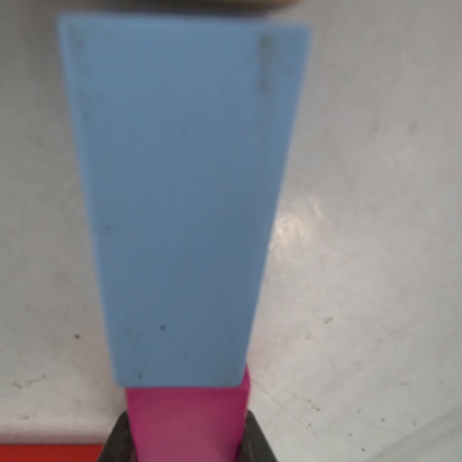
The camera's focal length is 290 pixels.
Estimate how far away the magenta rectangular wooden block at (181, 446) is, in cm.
7.6
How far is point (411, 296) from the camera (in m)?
0.073
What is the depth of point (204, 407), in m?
0.069
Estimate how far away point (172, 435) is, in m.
0.074
